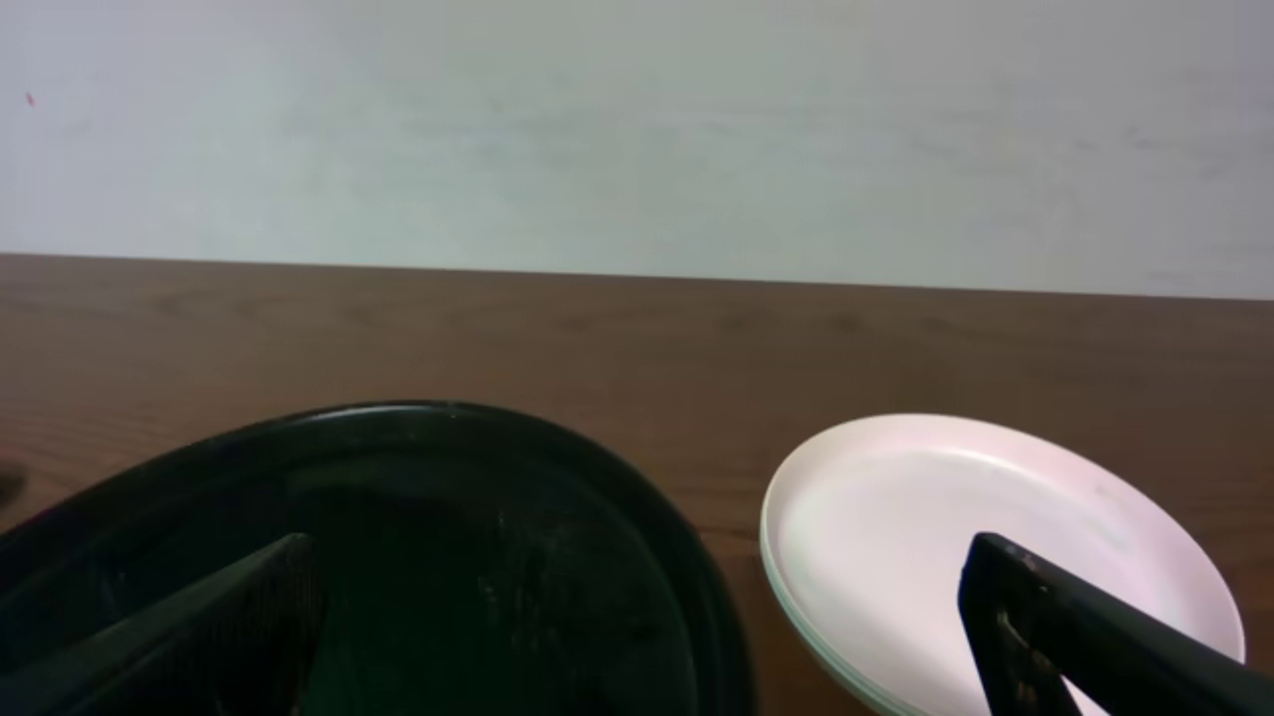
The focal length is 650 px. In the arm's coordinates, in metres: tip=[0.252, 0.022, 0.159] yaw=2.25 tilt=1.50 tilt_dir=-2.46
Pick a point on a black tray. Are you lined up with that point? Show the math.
Black tray: at (528, 599)
Going straight down, the gripper lands: below the image
Offset right in the image ≈ -0.056 m
Offset up in the image ≈ 0.140 m
Image right, in the arm's axes = (cos(yaw), sin(yaw)) = (cos(2.25), sin(2.25)) = (-0.628, 0.778)
Image up, in the arm's axes = (-sin(yaw), cos(yaw)) = (-0.778, -0.628)
Move = offset right * image right + offset up * image up = -0.056 * (-0.628, 0.778) + 0.140 * (-0.778, -0.628) = (-0.074, -0.131) m
Target = tip + move = (0.252, 0.022) + (-0.074, -0.131) = (0.178, -0.109) m
Length of the move = sqrt((-0.074)^2 + (-0.131)^2) = 0.150 m
Lined up (within 0.02 m)? 0.150 >= 0.02, so no
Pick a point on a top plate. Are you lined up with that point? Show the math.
Top plate: at (900, 484)
Going straight down, the gripper lands: below the image
Offset right in the image ≈ 0.136 m
Offset up in the image ≈ 0.205 m
Image right, in the arm's axes = (cos(yaw), sin(yaw)) = (cos(2.25), sin(2.25)) = (-0.628, 0.778)
Image up, in the arm's axes = (-sin(yaw), cos(yaw)) = (-0.778, -0.628)
Move = offset right * image right + offset up * image up = 0.136 * (-0.628, 0.778) + 0.205 * (-0.778, -0.628) = (-0.245, -0.023) m
Target = tip + move = (0.252, 0.022) + (-0.245, -0.023) = (0.007, -0.001) m
Length of the move = sqrt((-0.245)^2 + (-0.023)^2) = 0.246 m
Lined up (within 0.02 m)? 0.246 >= 0.02, so no
